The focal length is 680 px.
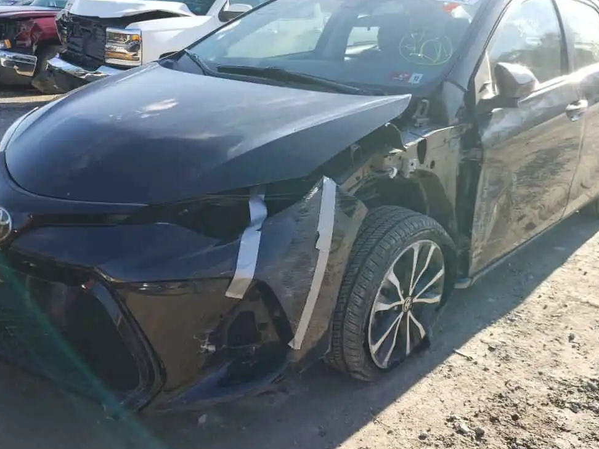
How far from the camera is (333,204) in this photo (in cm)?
256

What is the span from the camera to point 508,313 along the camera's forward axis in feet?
12.5

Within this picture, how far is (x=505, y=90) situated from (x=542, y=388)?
4.58 ft

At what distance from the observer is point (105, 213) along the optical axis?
2.28 meters

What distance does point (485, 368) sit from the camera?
3263 millimetres

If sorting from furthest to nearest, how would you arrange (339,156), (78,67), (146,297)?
(78,67)
(339,156)
(146,297)

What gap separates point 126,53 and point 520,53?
17.3 ft

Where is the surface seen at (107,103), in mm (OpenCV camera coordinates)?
(-846, -532, 2970)

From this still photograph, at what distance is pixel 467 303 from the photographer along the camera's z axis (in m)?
3.90

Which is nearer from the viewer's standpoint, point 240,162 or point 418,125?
point 240,162

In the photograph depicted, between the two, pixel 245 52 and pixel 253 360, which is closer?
pixel 253 360

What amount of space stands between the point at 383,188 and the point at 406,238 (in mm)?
269

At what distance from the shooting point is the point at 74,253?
2.22m

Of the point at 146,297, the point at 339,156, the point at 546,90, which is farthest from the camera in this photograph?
the point at 546,90

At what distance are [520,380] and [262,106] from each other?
1718 mm

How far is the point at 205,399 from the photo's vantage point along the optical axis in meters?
2.33

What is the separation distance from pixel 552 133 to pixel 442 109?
0.98 metres

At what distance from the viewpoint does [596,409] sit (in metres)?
3.01

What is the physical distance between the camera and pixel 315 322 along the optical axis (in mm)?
2575

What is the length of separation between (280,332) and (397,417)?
739 mm

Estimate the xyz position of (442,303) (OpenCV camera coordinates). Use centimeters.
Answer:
(70, 39, 340)

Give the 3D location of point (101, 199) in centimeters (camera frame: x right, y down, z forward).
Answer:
(-68, -9, 232)

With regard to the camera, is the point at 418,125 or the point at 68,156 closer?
the point at 68,156
